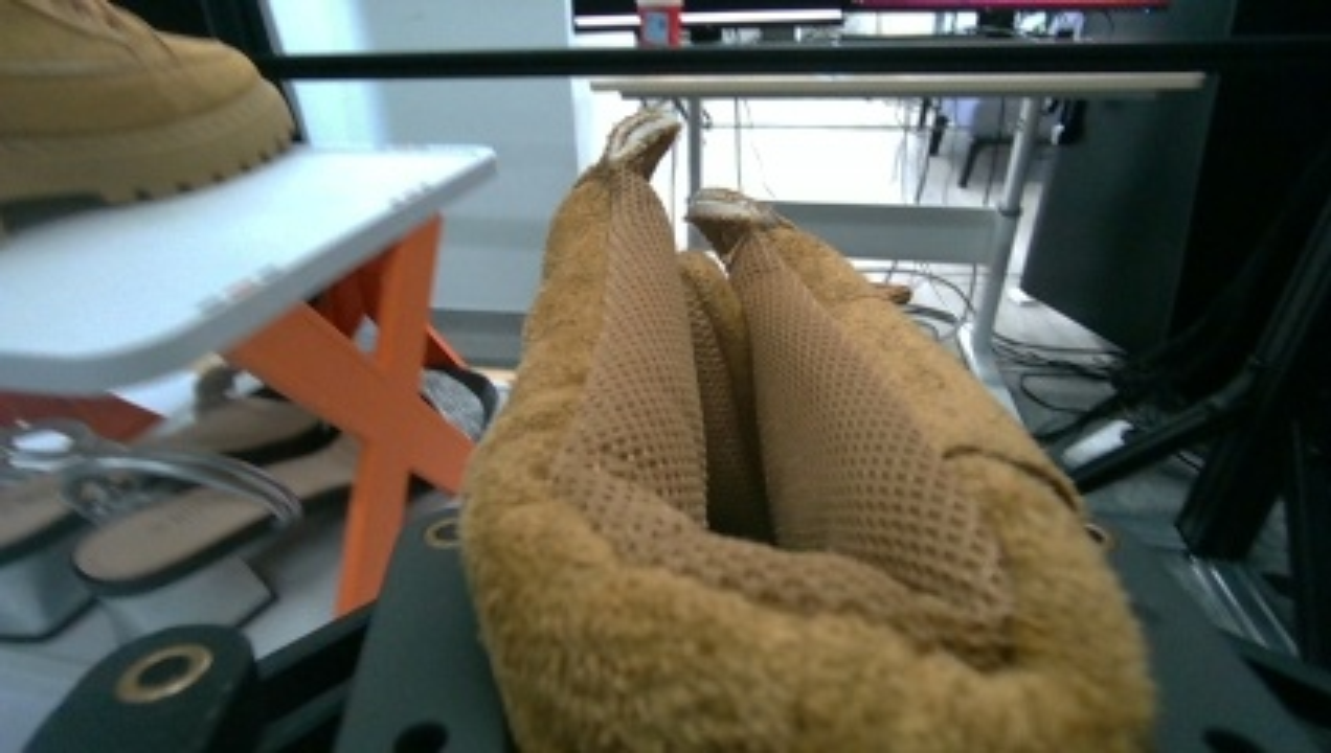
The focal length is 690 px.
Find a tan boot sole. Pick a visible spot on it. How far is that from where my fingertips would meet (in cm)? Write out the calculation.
Where the fingertips would meet: at (718, 415), depth ≈ 11.2 cm
Tan boot sole: at (127, 164), depth ≈ 32.1 cm
Ahead = object depth - fingertip depth = 32.1 - 11.2 = 20.9 cm
Right of the fingertips ≈ -26.3 cm
Down from the fingertips ≈ -10.7 cm
Distance = √(ahead² + right² + down²) = √(20.9² + (-26.3)² + (-10.7)²) = 35.3 cm
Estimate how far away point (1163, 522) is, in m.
1.21
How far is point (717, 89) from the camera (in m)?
1.04
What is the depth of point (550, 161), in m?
1.70
